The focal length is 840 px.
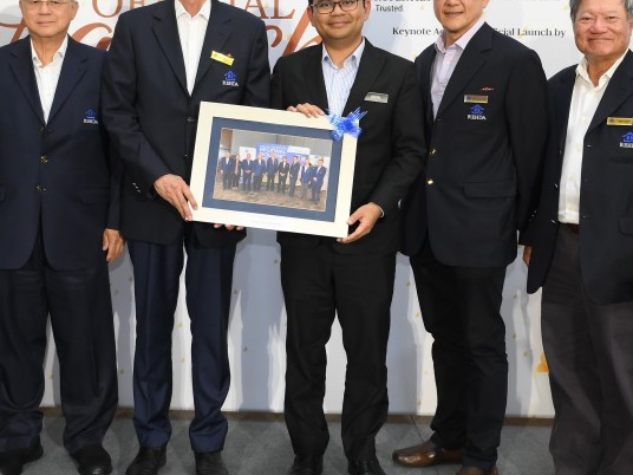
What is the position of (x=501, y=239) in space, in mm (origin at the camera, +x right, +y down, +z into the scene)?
(657, 3, 3107)

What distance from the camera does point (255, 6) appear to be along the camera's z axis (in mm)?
3845

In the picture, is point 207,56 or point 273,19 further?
point 273,19

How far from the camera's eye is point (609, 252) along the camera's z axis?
9.73 ft

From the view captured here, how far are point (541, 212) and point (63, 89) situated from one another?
1.83 m

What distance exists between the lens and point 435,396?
13.6 feet

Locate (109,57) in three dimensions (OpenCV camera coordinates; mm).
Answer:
(-776, -675, 3056)

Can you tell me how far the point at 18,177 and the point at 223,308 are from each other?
36.5 inches

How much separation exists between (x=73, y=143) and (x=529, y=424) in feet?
8.27

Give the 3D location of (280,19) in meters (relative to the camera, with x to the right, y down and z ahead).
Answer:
(-0.17, -1.01, 3.86)

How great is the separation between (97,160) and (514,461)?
2.12m

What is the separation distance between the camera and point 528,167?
3.11 metres

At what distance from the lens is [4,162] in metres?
3.09

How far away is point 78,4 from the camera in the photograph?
3792mm

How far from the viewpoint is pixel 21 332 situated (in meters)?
3.22

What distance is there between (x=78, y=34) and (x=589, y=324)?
99.4 inches

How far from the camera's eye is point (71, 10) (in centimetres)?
311

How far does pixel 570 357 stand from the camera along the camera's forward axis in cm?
326

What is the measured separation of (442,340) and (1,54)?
2.07m

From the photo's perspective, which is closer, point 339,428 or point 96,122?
point 96,122
